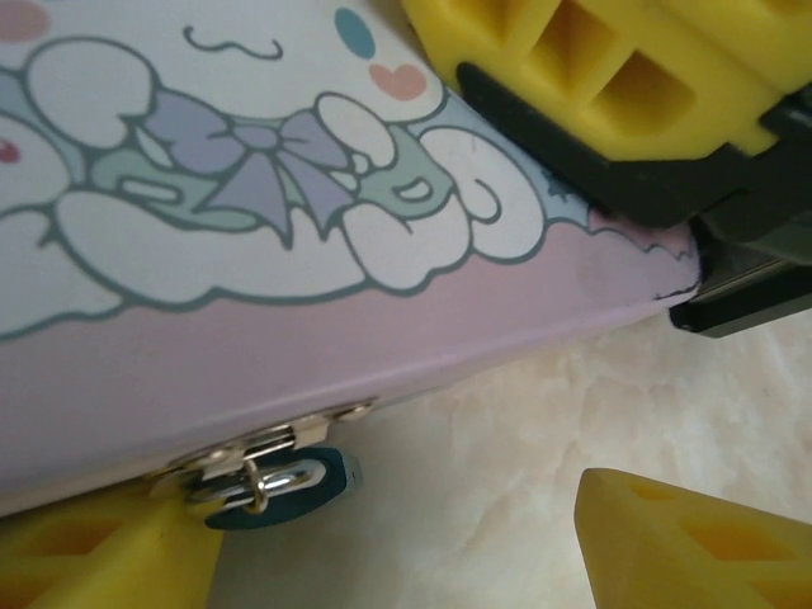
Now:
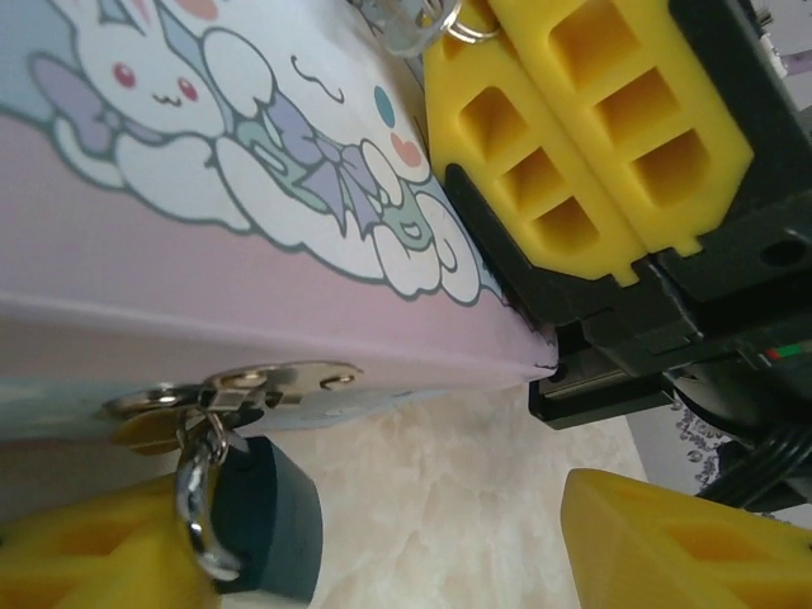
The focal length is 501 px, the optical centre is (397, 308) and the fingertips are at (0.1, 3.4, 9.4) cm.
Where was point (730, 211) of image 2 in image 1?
out of view
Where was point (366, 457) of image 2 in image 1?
[501, 377]
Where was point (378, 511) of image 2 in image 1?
[525, 429]
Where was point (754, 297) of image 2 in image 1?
out of view
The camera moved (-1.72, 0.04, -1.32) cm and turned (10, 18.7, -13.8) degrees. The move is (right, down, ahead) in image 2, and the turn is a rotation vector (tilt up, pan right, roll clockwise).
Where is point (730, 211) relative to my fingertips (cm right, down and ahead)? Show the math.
In image 1: out of view, so can't triangulate
Estimated depth ≈ 7.6 cm
Right of the camera = (x - centre x) · depth / focal length = (730 - 397) · 7.6 / 501 = 5.1 cm
Down from the camera = (y - centre y) · depth / focal length = (211 - 308) · 7.6 / 501 = -1.5 cm
From the fingertips = (right, down, depth) - fingertips = (5.1, -1.5, 7.6) - (0.1, 3.4, 9.4) = (5.0, -4.9, -1.8) cm
Between the fingers? no
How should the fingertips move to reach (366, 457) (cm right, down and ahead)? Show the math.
In image 1: (501, 377)
Lens distortion: small
Without the rotation = (501, 377) rotated by (-10, -18.7, 13.8) degrees = (307, 472)
Shift in x = 307 - 366 = -59 px
Pixels from centre = 307 - 397 = -90 px
Depth = (focal length · move right - pixels from centre · move ahead) / shift = (501 · (-1.72) - (-90) · (-1.32)) / (-59) = (-861.72 - 118.8) / (-59) = -980.52 / (-59) = 16.6 cm
Right of the camera = (x - centre x) · depth / focal length = (366 - 397) · 16.6 / 501 = -1.0 cm
Down from the camera = (y - centre y) · depth / focal length = (457 - 308) · 16.6 / 501 = 4.9 cm
From the fingertips = (right, down, depth) - fingertips = (-1.0, 4.9, 16.6) - (0.1, 3.4, 9.4) = (-1.1, 1.5, 7.2) cm
Between the fingers? no
